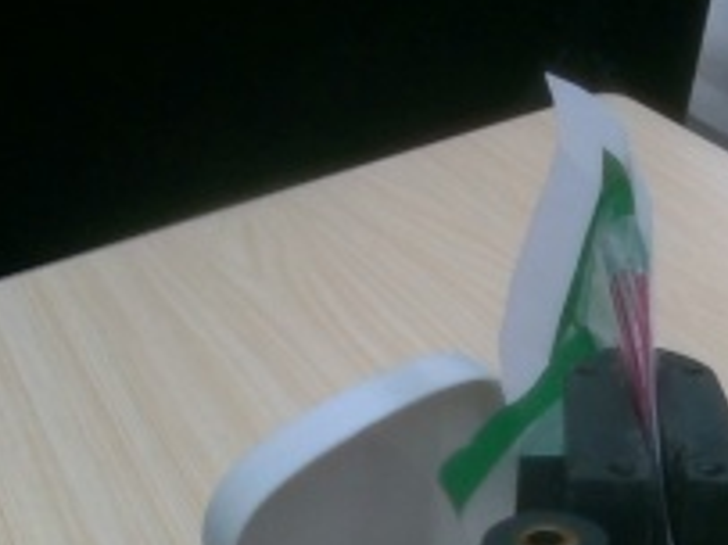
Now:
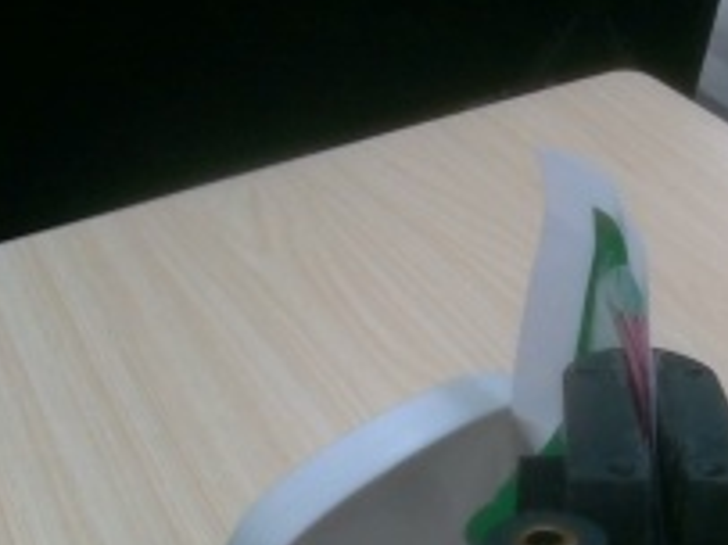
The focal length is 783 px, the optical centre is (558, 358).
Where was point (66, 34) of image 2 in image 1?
[66, 80]
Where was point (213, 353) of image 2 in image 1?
[209, 373]
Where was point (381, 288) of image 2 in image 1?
[371, 307]
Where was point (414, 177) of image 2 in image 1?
[401, 202]
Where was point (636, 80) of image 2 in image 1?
[616, 103]
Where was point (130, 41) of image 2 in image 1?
[128, 85]
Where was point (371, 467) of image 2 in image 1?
[334, 434]
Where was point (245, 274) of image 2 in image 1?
[240, 298]
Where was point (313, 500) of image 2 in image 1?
[282, 463]
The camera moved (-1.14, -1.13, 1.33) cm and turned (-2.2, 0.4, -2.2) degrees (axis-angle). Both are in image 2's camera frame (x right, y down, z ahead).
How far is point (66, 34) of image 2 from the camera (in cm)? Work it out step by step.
Match in image 1: (66, 80)
Lens distortion: small
Without the rotation = (66, 80) rotated by (2.2, -0.4, 2.2) degrees = (63, 25)
Shift in y = 25 − 34 = -9 px, too small to triangulate
Depth by eye ≈ 61.5 cm
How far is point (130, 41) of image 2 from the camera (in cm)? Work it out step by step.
Match in image 1: (128, 85)
Lens distortion: small
Without the rotation = (128, 85) rotated by (2.2, -0.4, 2.2) degrees = (126, 33)
Shift in y = 33 − 41 = -8 px, too small to triangulate
Depth by eye ≈ 65.2 cm
